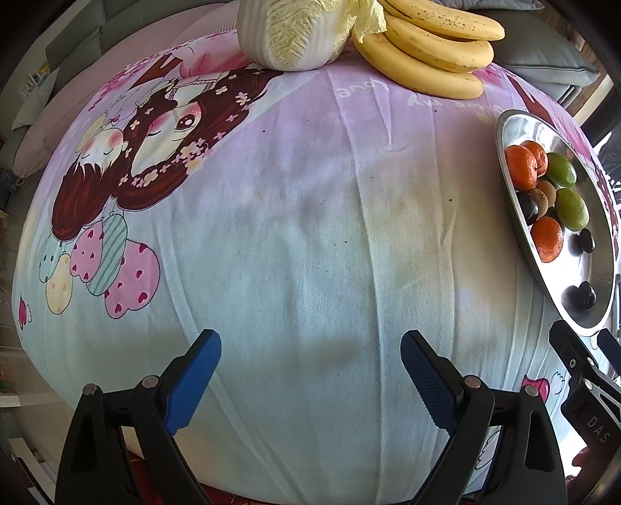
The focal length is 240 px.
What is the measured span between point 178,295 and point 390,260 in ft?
0.44

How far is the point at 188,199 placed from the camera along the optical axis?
0.503 feet

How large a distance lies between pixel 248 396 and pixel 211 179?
0.485 ft

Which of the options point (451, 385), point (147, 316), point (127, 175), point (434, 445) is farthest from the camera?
point (127, 175)

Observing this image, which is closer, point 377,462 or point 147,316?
point 377,462

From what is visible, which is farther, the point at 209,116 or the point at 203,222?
the point at 209,116

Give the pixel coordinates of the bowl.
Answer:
[514,128]

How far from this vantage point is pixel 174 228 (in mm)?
149

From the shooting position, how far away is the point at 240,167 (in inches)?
6.14

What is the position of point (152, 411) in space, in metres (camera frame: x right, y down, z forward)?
(-0.049, 0.045, 0.052)

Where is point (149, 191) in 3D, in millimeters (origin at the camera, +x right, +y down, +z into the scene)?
(-133, -63, 158)

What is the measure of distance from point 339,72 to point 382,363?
25.1 cm

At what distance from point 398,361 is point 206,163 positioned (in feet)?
0.63

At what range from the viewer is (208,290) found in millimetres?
137

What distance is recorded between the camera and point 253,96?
175mm

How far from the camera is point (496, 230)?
13.5 centimetres

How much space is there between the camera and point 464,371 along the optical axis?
0.376 feet

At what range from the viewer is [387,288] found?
132 millimetres
